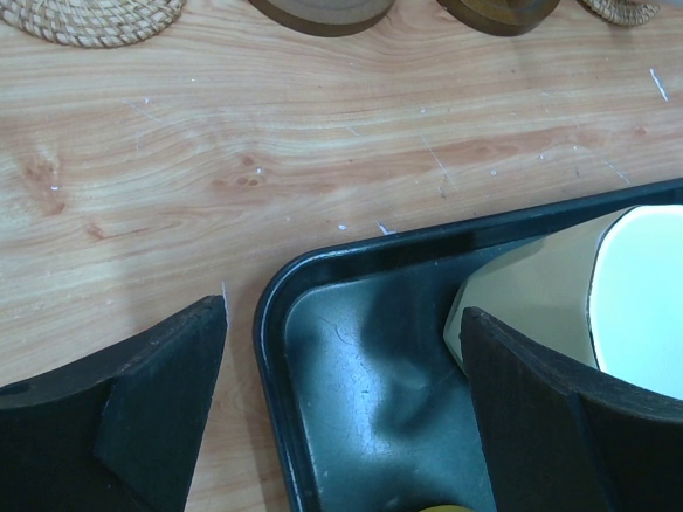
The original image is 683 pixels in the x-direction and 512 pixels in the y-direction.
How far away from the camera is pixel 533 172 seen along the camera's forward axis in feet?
0.930

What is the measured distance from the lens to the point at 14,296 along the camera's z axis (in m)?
0.191

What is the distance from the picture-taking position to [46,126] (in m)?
0.206

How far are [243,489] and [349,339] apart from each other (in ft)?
0.271

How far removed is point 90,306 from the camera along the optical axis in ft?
0.652

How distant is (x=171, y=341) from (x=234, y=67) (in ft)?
0.590

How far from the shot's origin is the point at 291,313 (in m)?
0.223

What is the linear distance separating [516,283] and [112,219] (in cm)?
17.7

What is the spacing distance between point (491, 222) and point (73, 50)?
22.3 cm

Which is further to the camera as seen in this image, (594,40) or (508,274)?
(594,40)

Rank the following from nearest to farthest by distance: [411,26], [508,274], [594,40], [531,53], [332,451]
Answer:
[508,274], [332,451], [411,26], [531,53], [594,40]

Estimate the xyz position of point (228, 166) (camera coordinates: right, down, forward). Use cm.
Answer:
(-5.6, -4.5, 22.8)

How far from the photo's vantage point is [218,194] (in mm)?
224

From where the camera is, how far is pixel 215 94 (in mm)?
233

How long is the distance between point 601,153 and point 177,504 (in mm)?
317

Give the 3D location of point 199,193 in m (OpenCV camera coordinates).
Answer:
(-0.069, -0.030, 0.221)

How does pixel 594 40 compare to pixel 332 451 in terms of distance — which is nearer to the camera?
pixel 332 451

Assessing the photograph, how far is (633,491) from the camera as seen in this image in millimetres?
61

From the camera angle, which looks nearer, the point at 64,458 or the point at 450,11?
the point at 64,458

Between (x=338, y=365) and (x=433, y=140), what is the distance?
13.9 centimetres

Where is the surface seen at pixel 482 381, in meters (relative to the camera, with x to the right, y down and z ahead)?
(0.038, 0.034, 0.124)

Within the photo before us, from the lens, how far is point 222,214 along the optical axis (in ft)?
0.732

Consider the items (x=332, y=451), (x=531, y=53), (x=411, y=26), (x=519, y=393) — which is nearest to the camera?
(x=519, y=393)
